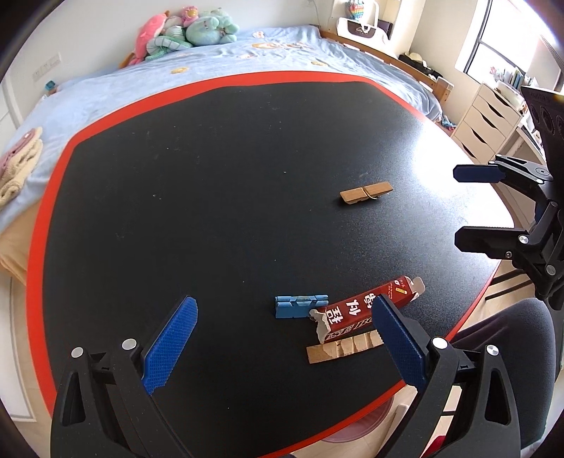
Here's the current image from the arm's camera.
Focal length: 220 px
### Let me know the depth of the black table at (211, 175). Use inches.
7.6 in.

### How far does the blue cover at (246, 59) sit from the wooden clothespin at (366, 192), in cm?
It comes to 76.0 cm.

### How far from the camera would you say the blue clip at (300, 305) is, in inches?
Around 5.0 in.

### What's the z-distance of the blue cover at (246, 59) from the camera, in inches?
About 23.1 in.

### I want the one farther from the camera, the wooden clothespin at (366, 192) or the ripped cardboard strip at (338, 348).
The wooden clothespin is further away.

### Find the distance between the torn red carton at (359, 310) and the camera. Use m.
Maybe 0.130 m.

